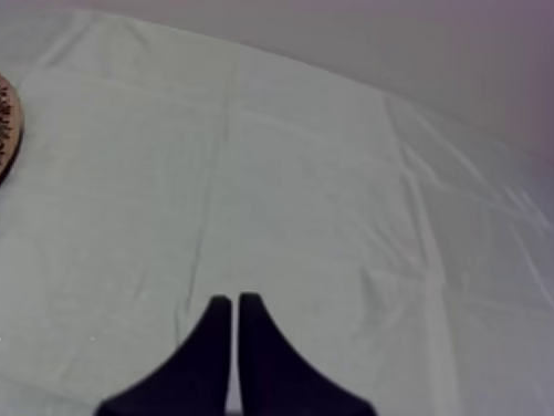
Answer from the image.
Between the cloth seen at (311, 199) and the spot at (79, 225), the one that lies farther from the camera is the cloth seen at (311, 199).
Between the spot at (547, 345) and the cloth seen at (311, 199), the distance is 29 centimeters.
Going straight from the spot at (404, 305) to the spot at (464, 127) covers 41 centimeters.
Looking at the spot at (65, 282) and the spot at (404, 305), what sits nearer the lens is the spot at (65, 282).
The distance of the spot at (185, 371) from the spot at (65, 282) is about 25 centimeters.
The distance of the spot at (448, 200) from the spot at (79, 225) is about 40 centimeters.
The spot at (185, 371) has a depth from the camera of 7 centimeters.
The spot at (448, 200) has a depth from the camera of 48 centimeters.
